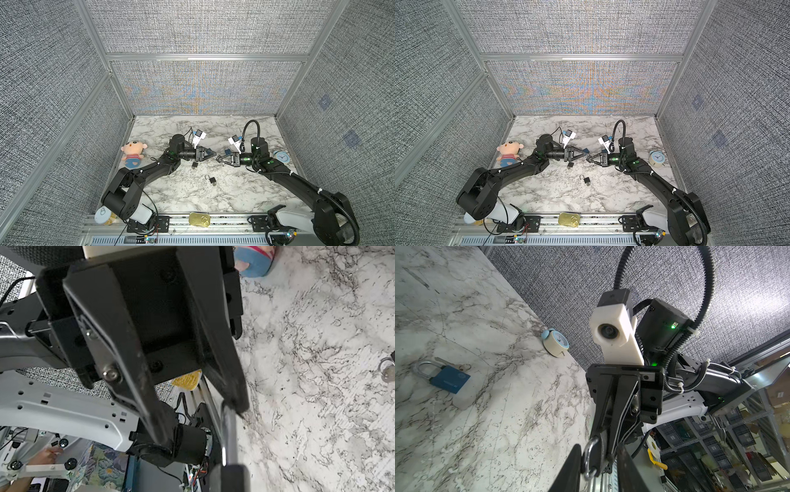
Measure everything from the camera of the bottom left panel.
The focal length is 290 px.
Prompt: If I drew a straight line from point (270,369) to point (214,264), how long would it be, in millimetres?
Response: roughly 347 mm

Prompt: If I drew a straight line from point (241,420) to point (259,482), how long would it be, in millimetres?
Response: roughly 109 mm

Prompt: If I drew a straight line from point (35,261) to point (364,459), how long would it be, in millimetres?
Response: roughly 319 mm

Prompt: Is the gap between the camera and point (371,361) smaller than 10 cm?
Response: no

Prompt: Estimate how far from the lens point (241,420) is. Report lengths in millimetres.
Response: roughly 481 mm

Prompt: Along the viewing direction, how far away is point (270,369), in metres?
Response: roughly 0.453 m

